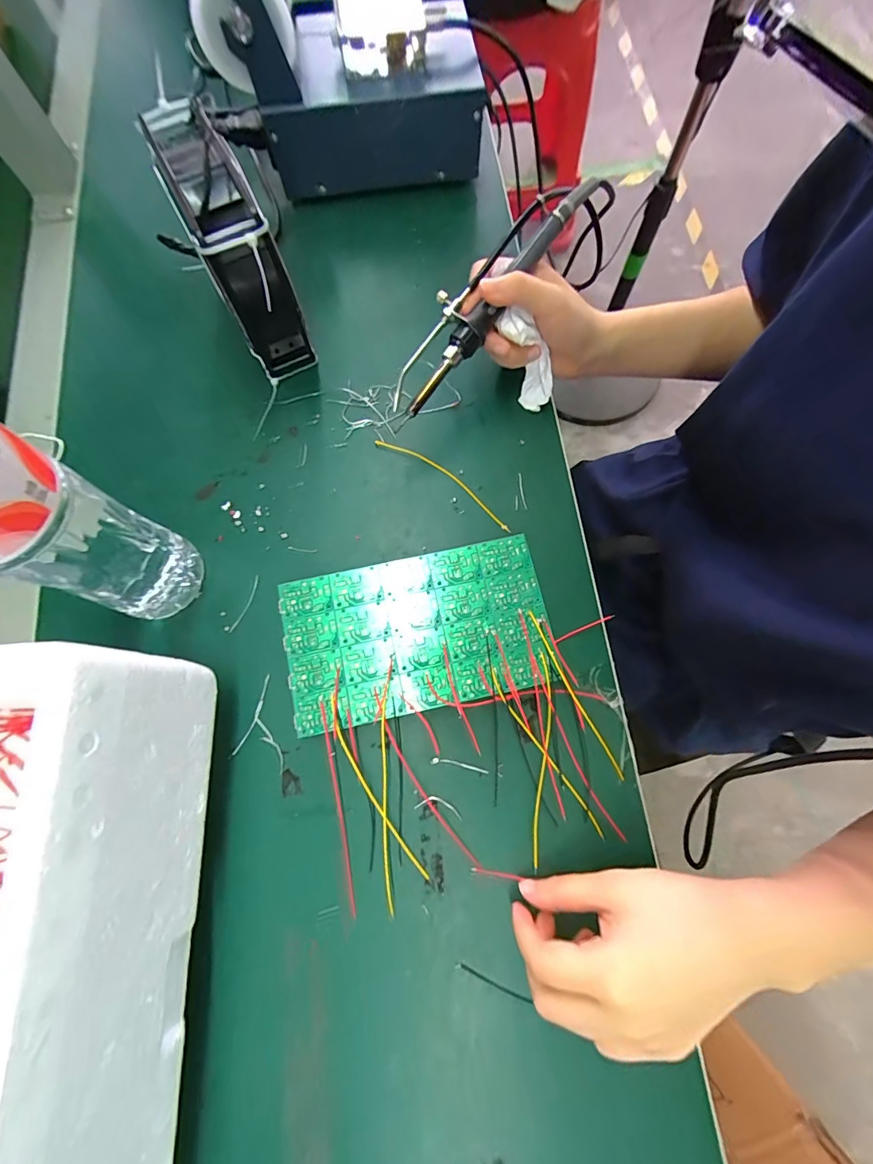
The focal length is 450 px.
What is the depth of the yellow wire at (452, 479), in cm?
34.3
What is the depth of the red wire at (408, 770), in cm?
28.4
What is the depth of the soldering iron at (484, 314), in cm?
30.0
